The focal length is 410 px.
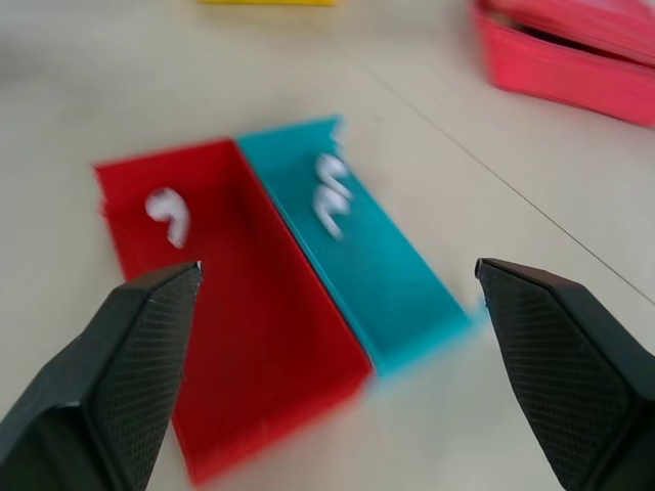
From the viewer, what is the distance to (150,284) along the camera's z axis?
0.076 m

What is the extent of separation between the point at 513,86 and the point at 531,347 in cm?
39.1

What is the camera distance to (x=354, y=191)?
0.844ft

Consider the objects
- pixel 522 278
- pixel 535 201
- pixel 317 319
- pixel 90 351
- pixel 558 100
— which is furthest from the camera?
pixel 558 100

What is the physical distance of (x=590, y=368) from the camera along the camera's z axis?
62 mm

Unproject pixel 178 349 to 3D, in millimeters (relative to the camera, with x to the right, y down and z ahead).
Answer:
(-30, 22, 84)

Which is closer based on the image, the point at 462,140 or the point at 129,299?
the point at 129,299

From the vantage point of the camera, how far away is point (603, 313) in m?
0.068

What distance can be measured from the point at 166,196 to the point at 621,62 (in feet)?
1.359

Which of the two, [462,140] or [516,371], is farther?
[462,140]

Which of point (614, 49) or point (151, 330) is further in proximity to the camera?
point (614, 49)

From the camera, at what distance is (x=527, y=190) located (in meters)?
0.308

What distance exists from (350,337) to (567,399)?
10.0 cm

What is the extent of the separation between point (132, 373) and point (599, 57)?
18.00 inches

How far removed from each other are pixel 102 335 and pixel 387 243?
18.7 cm

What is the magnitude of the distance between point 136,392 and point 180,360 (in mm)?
19

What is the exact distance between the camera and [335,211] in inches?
9.66

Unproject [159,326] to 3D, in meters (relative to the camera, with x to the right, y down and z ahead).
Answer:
(-0.030, 0.015, 0.075)

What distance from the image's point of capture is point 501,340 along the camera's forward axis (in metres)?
0.091

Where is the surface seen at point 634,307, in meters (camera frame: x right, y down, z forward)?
(0.195, 0.040, 0.248)

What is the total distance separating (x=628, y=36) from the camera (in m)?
0.355

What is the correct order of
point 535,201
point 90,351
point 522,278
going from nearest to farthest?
point 90,351 < point 522,278 < point 535,201

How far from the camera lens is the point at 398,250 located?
0.233 metres
